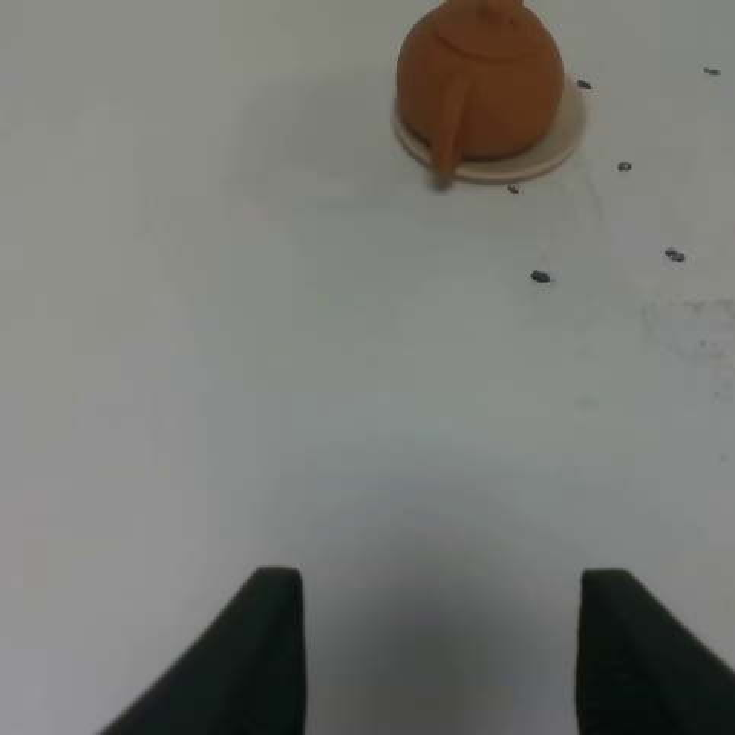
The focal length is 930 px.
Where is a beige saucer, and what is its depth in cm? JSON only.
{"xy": [562, 138], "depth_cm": 49.0}
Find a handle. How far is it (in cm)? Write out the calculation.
Position in the image: (447, 153)
Edges: (441, 177), (456, 77)
Size in pixels = sqrt((456 - 441)^2 + (177 - 77)^2) = 101 px
True size ≈ 4.7 cm
Depth = focal length * true size / size in pixels = 930 * 4.7 / 101 = 43.3 cm
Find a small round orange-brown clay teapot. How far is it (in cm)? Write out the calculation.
Position in the image: (481, 75)
Edges: (398, 105), (558, 51)
Size in pixels = sqrt((558 - 398)^2 + (105 - 51)^2) = 169 px
True size ≈ 8.2 cm
Depth = focal length * true size / size in pixels = 930 * 8.2 / 169 = 45.1 cm
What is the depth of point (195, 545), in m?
0.34
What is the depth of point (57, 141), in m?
0.50
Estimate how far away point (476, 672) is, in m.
0.31
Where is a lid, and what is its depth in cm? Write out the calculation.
Position in the image: (492, 29)
Edges: (437, 29), (542, 29)
Size in pixels = 542 - 437 = 105 px
True size ≈ 5.2 cm
Depth = focal length * true size / size in pixels = 930 * 5.2 / 105 = 46.1 cm
